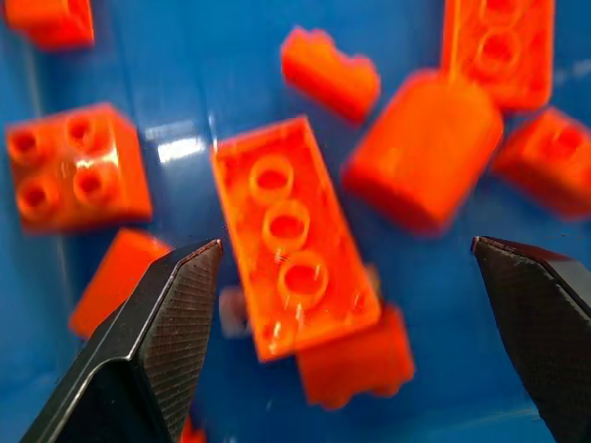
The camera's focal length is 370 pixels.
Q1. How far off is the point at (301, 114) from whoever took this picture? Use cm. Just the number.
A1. 12.8

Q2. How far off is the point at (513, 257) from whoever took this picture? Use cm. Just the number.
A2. 8.2

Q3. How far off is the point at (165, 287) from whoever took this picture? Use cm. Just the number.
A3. 7.0

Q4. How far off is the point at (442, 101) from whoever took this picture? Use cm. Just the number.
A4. 9.9

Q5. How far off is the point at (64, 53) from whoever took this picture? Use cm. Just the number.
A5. 12.8

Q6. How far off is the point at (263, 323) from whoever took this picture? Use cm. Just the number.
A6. 9.1

